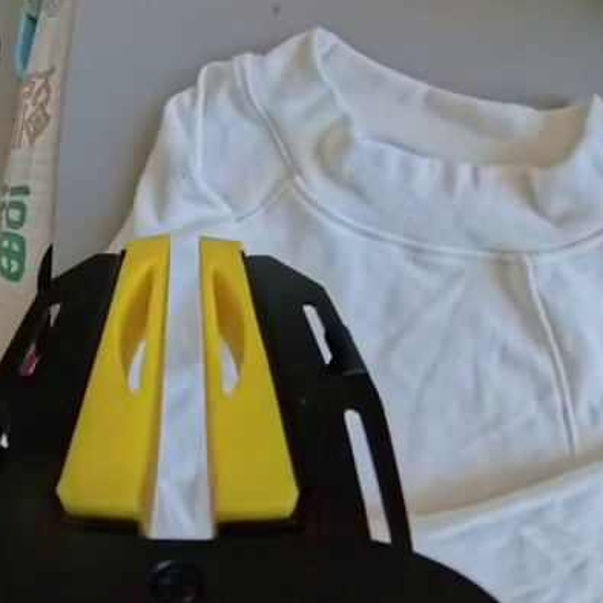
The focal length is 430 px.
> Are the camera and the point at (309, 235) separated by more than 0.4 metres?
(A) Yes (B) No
(B) No
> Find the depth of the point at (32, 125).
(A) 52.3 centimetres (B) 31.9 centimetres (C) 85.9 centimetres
(B) 31.9 centimetres
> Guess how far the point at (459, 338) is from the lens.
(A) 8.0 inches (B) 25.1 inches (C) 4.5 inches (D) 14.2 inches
(A) 8.0 inches
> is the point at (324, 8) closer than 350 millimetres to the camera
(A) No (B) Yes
(B) Yes
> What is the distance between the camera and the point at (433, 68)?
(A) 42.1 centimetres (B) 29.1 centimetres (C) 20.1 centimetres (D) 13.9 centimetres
(C) 20.1 centimetres
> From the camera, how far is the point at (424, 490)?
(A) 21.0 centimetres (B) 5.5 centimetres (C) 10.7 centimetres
(A) 21.0 centimetres
